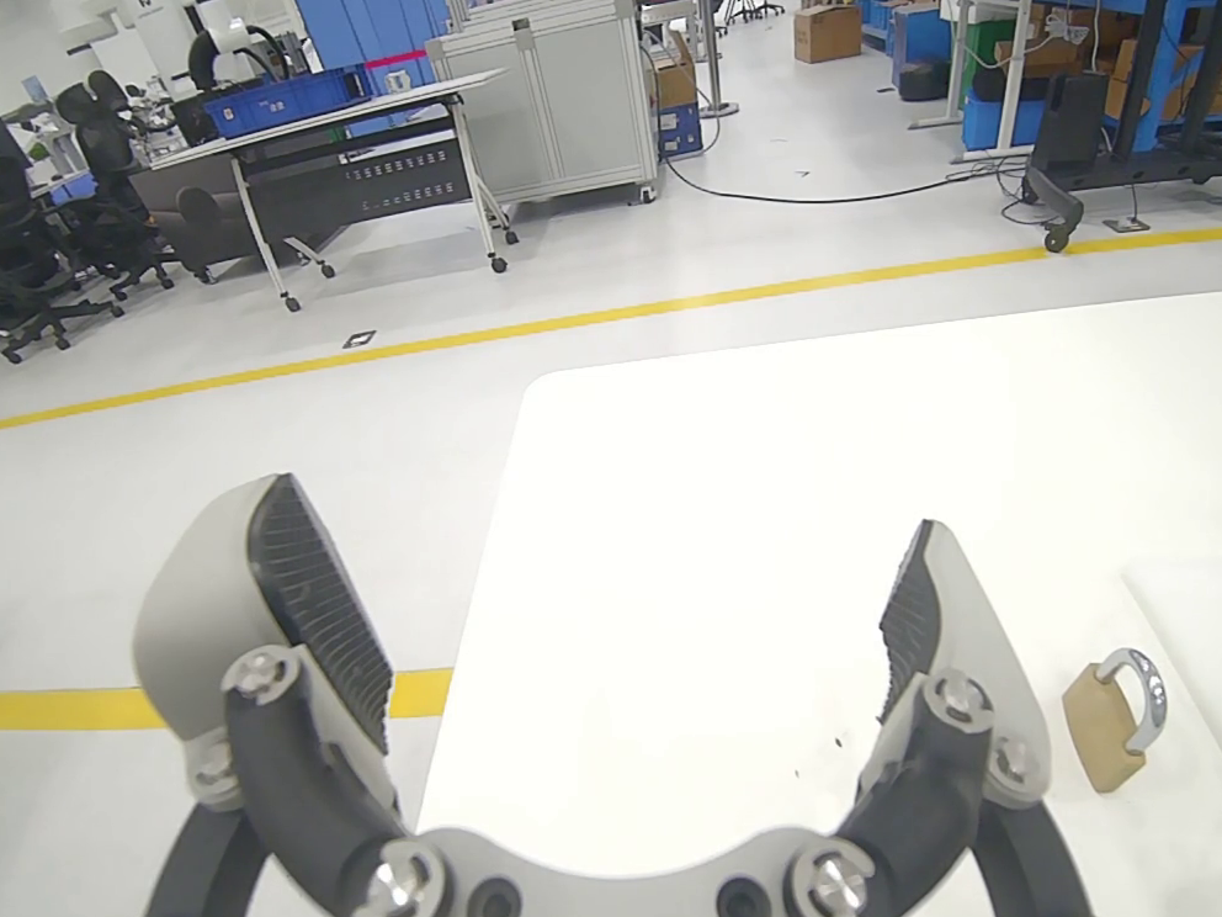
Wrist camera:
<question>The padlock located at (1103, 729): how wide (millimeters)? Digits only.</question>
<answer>42</answer>
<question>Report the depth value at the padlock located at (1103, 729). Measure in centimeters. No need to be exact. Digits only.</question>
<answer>24</answer>
